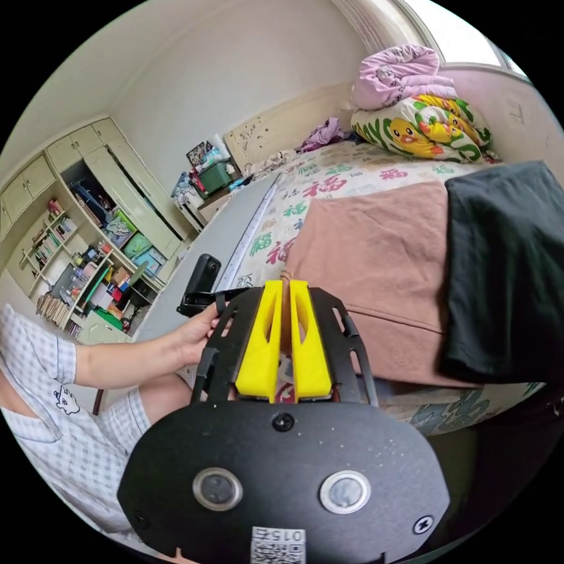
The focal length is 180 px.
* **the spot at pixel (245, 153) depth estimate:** 205 cm
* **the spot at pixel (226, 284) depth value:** 55 cm
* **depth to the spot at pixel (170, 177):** 247 cm
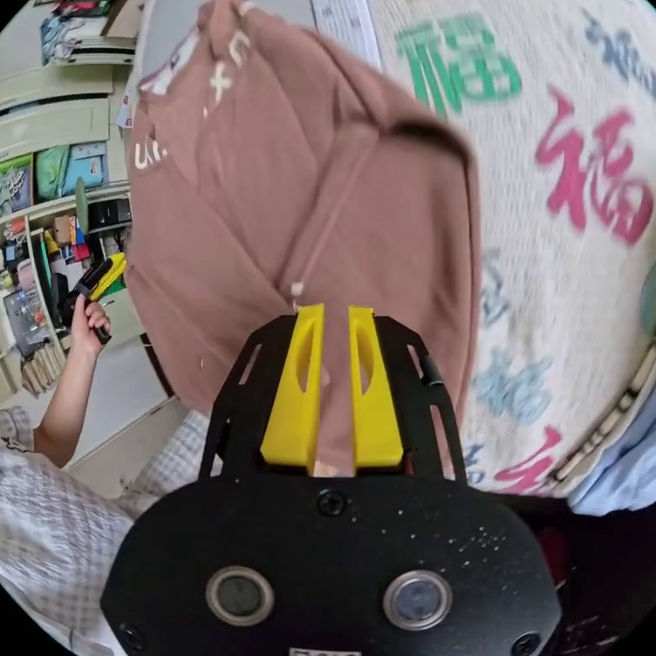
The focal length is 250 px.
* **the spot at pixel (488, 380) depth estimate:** 24 cm
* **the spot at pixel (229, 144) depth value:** 26 cm
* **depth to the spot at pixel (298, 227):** 25 cm
